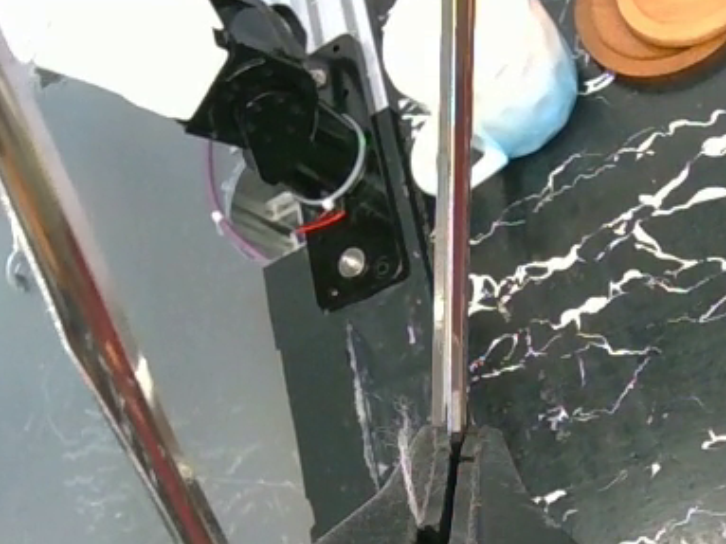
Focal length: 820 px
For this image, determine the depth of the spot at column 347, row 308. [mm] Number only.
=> 551
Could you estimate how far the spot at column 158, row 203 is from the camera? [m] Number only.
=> 0.700
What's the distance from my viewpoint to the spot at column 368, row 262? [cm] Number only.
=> 54.6
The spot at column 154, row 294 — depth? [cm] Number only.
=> 67.3
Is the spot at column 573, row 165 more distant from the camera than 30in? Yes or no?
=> no
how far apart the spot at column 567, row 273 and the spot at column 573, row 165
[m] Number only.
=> 0.067
